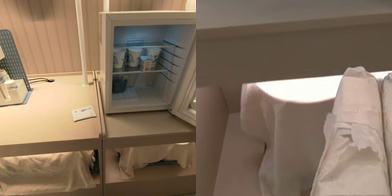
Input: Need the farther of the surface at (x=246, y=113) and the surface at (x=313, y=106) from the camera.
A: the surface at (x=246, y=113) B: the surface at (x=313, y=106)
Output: A
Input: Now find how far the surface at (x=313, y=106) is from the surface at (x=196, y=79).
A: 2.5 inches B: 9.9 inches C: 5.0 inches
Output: B
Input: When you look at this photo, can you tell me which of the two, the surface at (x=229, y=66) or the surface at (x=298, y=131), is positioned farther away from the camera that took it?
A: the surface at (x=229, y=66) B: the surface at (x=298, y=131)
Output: B
